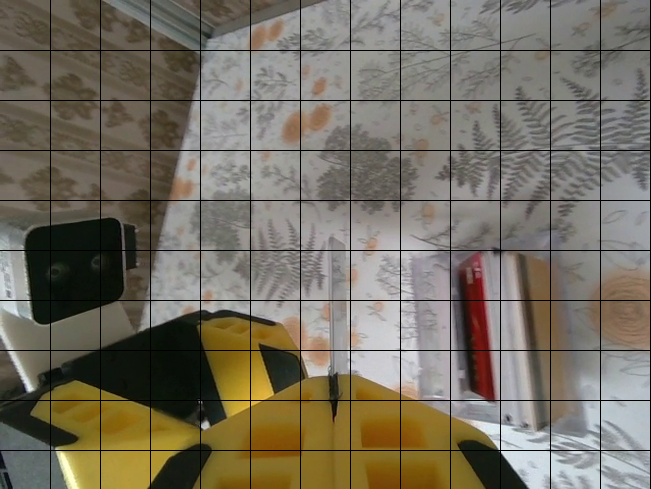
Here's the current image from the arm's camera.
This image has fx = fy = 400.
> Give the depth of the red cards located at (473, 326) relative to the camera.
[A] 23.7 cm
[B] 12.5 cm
A
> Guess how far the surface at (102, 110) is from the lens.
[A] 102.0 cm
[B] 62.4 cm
B
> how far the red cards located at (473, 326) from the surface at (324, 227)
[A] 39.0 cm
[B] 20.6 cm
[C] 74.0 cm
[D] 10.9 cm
B
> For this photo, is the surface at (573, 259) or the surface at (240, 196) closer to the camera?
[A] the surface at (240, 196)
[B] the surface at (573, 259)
B
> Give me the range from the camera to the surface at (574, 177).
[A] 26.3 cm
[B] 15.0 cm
A
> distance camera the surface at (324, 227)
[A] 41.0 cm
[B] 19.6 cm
A
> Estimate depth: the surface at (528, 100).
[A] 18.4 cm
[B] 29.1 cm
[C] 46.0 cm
B
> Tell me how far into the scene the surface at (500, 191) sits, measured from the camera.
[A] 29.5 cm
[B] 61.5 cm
A
